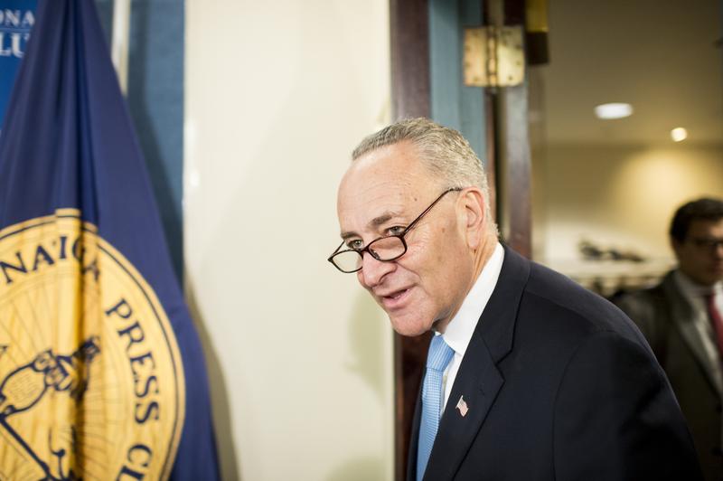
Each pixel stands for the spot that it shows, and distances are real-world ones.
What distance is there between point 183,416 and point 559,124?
4.38 m

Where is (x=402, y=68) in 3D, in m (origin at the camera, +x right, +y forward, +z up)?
(0.11, 1.33, 0.47)

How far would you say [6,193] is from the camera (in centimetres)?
111

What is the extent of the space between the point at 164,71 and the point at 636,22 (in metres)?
2.42

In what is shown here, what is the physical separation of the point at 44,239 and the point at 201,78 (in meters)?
0.64

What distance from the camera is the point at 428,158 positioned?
0.86m

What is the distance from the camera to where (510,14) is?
4.35 ft

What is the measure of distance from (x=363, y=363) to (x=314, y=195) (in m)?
0.53

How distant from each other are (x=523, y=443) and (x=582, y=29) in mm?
2599

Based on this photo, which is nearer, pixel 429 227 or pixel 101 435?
pixel 429 227

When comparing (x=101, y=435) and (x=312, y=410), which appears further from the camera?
(x=312, y=410)

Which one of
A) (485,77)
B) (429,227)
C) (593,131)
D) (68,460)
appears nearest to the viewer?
(429,227)

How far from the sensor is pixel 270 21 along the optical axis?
1.50m

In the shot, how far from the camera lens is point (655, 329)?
1830 millimetres

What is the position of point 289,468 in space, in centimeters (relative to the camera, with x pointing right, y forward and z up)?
(-21, 141, -66)

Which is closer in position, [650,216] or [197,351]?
[197,351]

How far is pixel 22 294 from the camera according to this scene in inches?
43.8

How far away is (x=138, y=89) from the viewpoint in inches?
56.0

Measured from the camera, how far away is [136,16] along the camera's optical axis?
1.43 metres

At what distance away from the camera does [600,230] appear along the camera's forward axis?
5.29 m

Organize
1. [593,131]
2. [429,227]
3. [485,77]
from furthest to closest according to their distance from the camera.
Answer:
[593,131] > [485,77] > [429,227]

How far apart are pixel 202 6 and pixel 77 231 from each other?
30.7 inches

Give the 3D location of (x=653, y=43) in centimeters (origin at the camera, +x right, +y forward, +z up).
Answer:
(170, 284, 115)
